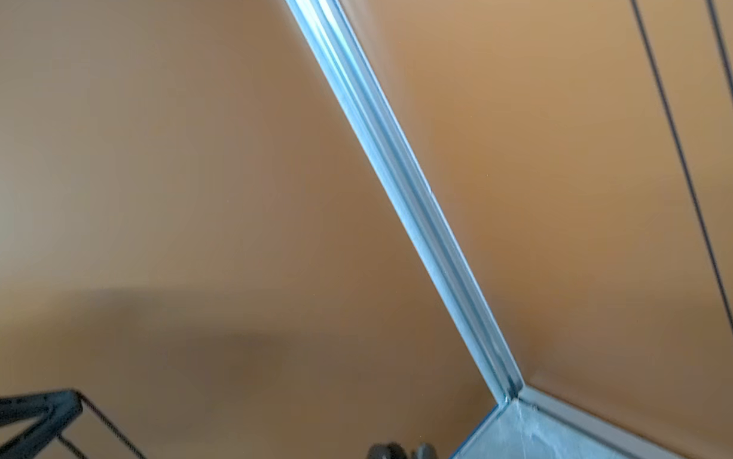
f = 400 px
Which one's further back, pixel (601,37) or pixel (501,112)?
Pixel (501,112).

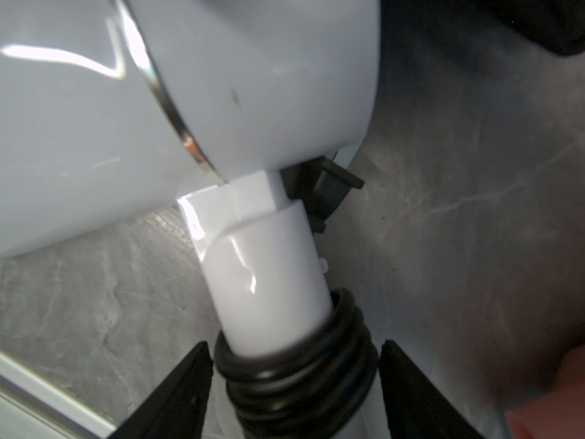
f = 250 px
Which one's further back, pixel (509,408) or pixel (435,207)?
Pixel (509,408).

